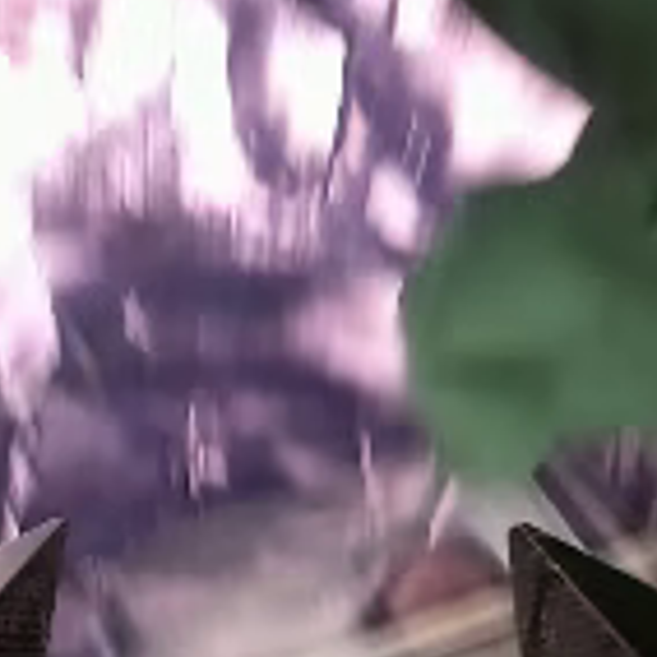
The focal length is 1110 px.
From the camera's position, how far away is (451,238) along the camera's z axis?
1.035 feet

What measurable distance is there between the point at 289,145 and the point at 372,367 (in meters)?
0.07

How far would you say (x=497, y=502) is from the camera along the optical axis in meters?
0.36

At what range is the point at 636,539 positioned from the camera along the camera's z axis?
378 mm

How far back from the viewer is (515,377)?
340 mm

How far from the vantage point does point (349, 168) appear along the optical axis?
11.81 inches

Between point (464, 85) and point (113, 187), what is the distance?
96 millimetres

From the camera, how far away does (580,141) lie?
31.3 cm

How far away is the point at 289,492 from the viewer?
336mm

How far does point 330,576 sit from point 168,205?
134 mm

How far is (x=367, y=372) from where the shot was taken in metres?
0.33

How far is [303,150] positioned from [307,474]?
9.9 cm

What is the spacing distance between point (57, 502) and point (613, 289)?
17.5 cm

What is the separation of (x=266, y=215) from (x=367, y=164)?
30 mm

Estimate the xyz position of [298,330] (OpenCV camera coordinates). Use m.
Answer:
(-0.009, 0.001, 0.315)

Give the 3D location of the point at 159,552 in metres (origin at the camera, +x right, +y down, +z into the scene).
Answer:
(-0.051, 0.068, 0.332)

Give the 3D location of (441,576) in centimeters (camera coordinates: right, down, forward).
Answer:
(3.7, 8.1, 36.3)

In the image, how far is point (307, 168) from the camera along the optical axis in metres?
0.30
